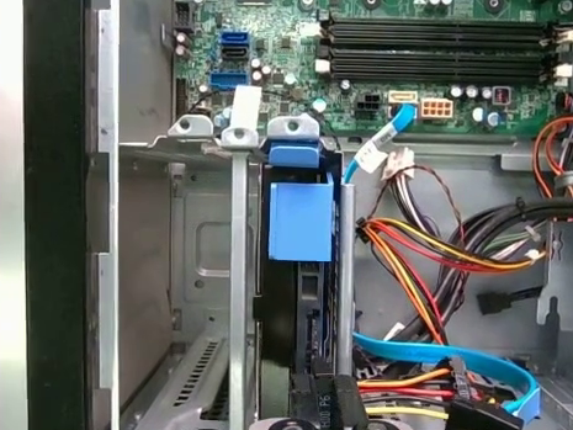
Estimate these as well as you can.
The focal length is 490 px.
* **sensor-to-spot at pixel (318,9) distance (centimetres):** 29
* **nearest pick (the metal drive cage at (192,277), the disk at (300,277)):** disk
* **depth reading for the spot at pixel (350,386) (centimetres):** 14
